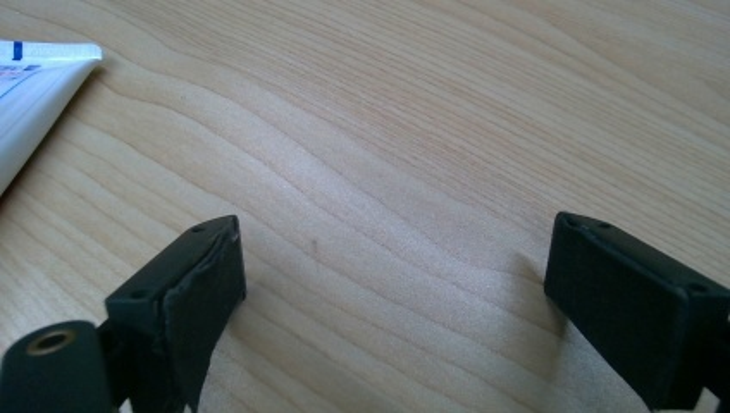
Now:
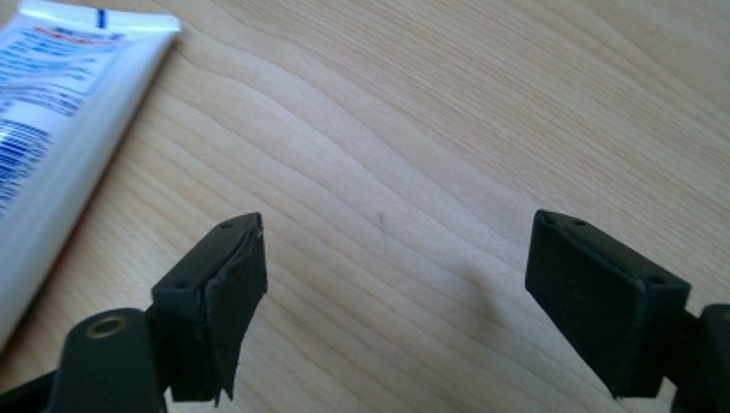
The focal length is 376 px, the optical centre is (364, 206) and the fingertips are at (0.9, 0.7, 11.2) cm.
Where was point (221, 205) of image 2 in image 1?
[129, 240]
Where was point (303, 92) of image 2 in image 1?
[234, 114]
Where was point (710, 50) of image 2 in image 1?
[670, 50]
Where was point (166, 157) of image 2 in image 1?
[72, 190]
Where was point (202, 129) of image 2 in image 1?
[117, 158]
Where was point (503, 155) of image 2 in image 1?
[455, 168]
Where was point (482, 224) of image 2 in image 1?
[433, 245]
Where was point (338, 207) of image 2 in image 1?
[264, 234]
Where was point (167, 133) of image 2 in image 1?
[77, 164]
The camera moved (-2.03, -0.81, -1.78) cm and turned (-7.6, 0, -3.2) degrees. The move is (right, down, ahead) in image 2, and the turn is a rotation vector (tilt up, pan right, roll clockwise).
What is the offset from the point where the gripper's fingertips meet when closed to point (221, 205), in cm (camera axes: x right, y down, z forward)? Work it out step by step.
Match in image 1: (129, 240)
Lens distortion: small
With the camera's turn undone = (129, 240) rotated by (7.6, 0, 3.2) degrees = (129, 177)
Parallax in x = 129 − 221 = -92 px
Pixels from centre = 129 − 364 = -235 px
Depth = (focal length × move right − pixels from centre × move ahead) ÷ parallax = (376 × (-2.03) − (-235) × (-1.78)) ÷ (-92) = (-763.28 − 418.3) ÷ (-92) = -1181.58 ÷ (-92) = 12.8 cm
Right of the camera = (x − centre x) × depth ÷ focal length = (221 − 364) × 12.8 ÷ 376 = -4.9 cm
Down from the camera = (y − centre y) × depth ÷ focal length = (205 − 206) × 12.8 ÷ 376 = 0.0 cm
From the fingertips = (right, down, depth) − fingertips = (-4.9, 0.0, 12.8) − (0.9, 0.7, 11.2) = (-5.8, -0.7, 1.6) cm
Between the fingers? no
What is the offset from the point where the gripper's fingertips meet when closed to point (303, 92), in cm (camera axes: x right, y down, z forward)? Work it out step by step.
Match in image 1: (234, 114)
Lens distortion: small
With the camera's turn undone = (234, 114) rotated by (7.6, 0, 3.2) degrees = (235, 51)
Parallax in x = 235 − 303 = -68 px
Pixels from centre = 235 − 364 = -129 px
Depth = (focal length × move right − pixels from centre × move ahead) ÷ parallax = (376 × (-2.03) − (-129) × (-1.78)) ÷ (-68) = (-763.28 − 229.62) ÷ (-68) = -992.9 ÷ (-68) = 14.6 cm
Right of the camera = (x − centre x) × depth ÷ focal length = (303 − 364) × 14.6 ÷ 376 = -2.4 cm
Down from the camera = (y − centre y) × depth ÷ focal length = (92 − 206) × 14.6 ÷ 376 = -4.4 cm
From the fingertips = (right, down, depth) − fingertips = (-2.4, -4.4, 14.6) − (0.9, 0.7, 11.2) = (-3.3, -5.1, 3.4) cm
Between the fingers? no
